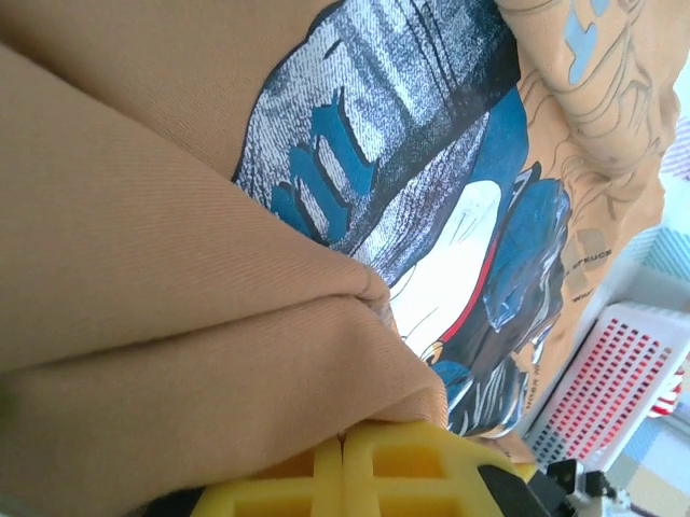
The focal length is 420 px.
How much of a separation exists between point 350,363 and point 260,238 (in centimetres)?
2.7

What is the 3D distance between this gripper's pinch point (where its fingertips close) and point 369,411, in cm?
2.4

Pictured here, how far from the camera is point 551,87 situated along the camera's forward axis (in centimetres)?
15.8

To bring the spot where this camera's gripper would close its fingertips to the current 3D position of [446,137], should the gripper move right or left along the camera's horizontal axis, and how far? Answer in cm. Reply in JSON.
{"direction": "right", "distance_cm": 3.3}

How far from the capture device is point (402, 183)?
0.126 m

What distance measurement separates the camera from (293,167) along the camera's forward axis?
96 millimetres

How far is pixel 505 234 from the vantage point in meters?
0.201

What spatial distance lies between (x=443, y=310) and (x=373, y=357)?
119 millimetres

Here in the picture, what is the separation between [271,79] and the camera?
0.083m

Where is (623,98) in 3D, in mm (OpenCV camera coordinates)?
(136, -77, 200)

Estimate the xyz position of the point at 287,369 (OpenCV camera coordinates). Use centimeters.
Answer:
(-0.9, 1.8, 7.1)

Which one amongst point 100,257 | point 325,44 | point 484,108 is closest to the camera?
point 100,257

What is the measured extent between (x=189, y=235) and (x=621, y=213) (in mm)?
354

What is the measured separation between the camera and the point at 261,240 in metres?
0.074

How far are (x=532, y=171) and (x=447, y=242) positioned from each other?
2.45 inches

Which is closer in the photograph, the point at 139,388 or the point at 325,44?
the point at 139,388

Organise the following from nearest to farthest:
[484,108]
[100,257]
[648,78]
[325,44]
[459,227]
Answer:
[100,257], [325,44], [484,108], [459,227], [648,78]

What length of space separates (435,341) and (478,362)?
0.073m

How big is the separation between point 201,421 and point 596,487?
51.3cm

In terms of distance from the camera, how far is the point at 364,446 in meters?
0.068

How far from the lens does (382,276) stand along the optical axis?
141 mm

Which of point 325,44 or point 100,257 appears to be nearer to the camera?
point 100,257

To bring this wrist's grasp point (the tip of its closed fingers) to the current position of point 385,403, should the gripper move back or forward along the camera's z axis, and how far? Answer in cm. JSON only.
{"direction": "back", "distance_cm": 2.2}

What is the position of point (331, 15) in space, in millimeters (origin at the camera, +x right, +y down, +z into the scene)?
(-1, -50, 86)

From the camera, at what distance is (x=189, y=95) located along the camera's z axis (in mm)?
74

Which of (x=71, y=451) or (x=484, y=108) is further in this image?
(x=484, y=108)

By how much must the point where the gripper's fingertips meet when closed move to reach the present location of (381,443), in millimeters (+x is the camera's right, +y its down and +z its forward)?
(6, -5, -22)
